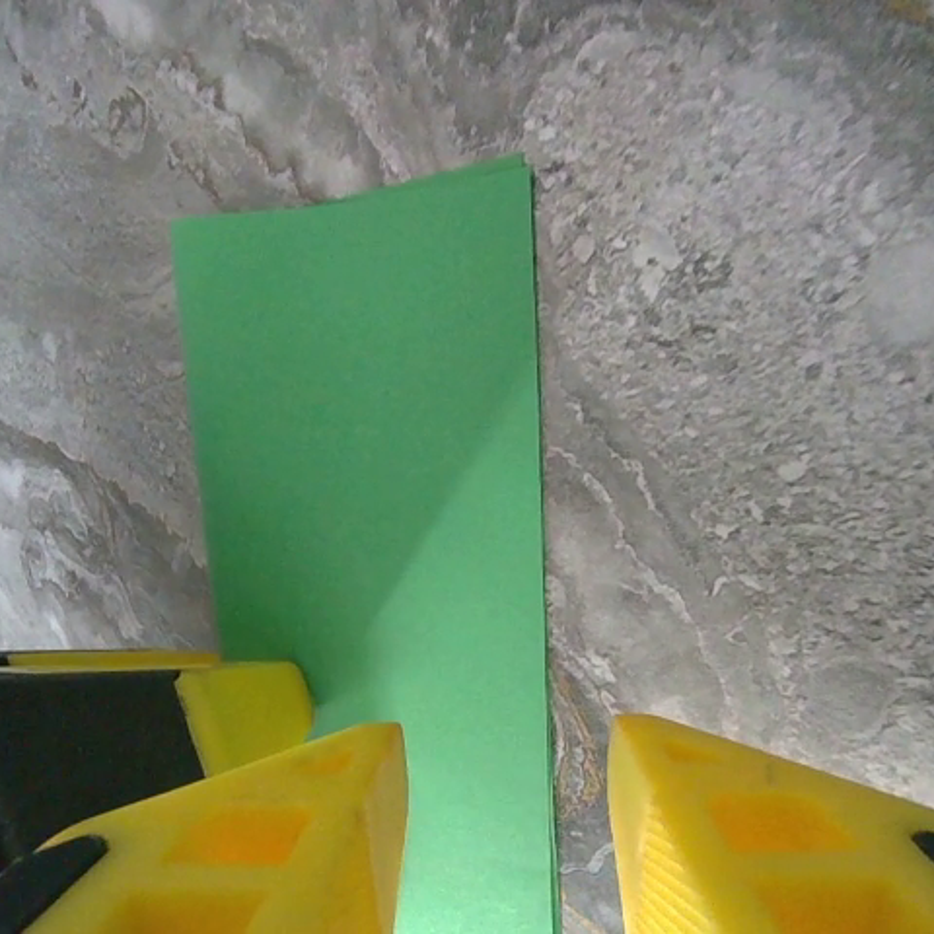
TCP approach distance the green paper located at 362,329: 81 millimeters
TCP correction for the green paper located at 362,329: left 28 millimeters, up 32 millimeters
